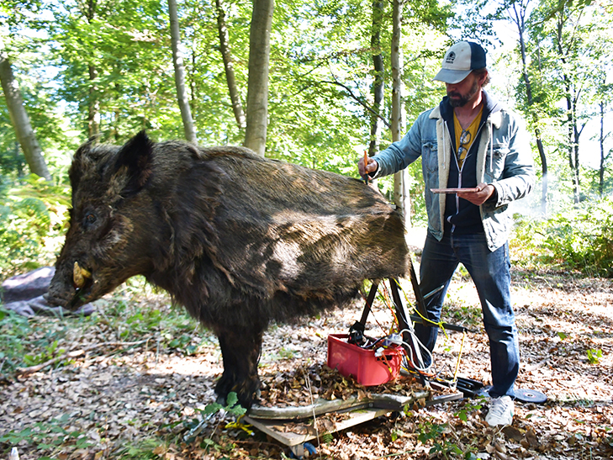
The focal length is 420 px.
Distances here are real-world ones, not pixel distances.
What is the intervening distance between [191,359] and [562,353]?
3888mm

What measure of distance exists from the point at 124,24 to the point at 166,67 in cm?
161

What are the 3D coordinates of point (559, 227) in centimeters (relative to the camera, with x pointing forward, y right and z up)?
(1040, 644, 6)

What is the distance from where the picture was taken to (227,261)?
236 cm

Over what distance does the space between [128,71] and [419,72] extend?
10868 millimetres

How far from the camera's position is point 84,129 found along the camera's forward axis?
12.3 metres

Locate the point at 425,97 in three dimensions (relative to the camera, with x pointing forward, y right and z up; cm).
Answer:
(1475, 423, 471)

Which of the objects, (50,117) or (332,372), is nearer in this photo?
(332,372)

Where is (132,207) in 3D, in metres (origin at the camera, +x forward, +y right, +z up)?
(2.42, -0.99, 0.13)

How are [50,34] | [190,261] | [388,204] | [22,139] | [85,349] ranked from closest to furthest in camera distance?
1. [190,261]
2. [388,204]
3. [85,349]
4. [22,139]
5. [50,34]

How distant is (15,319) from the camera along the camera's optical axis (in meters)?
4.11

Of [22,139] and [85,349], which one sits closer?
[85,349]

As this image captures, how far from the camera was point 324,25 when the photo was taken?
32.1 feet

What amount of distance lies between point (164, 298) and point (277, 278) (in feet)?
12.5

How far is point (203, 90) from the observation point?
11.4 metres

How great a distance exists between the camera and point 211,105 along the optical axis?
11.2 m

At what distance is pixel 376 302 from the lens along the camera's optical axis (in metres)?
6.12

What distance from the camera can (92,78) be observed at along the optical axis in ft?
35.8

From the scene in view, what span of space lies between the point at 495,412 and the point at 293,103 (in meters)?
9.21

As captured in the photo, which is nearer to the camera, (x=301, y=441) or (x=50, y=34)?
(x=301, y=441)

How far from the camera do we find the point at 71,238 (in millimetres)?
2471

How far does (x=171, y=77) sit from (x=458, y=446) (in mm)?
10910

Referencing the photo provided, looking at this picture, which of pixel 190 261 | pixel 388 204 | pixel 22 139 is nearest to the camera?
pixel 190 261
